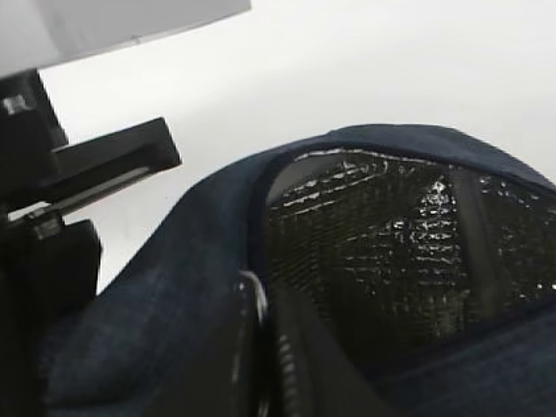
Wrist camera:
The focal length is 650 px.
**Which lies at the greater depth: the surface at (21,331) or the surface at (81,111)? Reply in plain English.**
The surface at (81,111), I'd say.

**Measure how far the surface at (473,79) and the surface at (135,238) are from each other. Reply in plain English.**
approx 30 cm

**For this image, determine the depth of the surface at (451,62). Reply in plain English.**
55 cm from the camera.

**Find the depth of the surface at (135,238). Reply in plain English.**
The depth is 47 cm.

**Give me the range from the camera to the surface at (473,79). Reply in plain English.**
It's roughly 53 cm from the lens.

